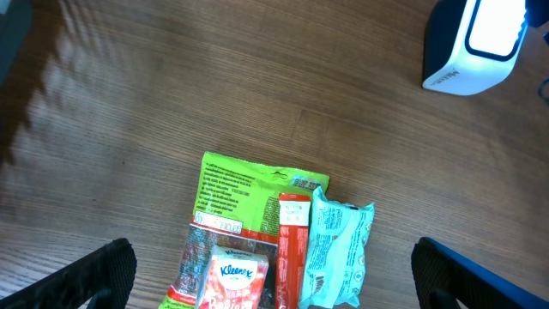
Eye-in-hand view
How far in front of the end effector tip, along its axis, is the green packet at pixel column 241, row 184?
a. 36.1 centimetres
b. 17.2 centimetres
b
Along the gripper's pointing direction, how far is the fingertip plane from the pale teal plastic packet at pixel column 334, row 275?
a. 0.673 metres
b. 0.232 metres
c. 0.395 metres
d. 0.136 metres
d
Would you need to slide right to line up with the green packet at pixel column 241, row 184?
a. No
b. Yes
a
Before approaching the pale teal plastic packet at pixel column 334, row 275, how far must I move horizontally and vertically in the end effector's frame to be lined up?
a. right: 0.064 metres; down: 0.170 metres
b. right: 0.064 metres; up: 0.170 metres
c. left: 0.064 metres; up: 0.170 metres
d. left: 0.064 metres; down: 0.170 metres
a
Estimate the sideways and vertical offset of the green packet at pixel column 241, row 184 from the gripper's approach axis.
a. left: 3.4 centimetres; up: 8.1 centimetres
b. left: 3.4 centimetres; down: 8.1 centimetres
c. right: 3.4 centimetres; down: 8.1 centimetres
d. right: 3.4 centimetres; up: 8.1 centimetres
b
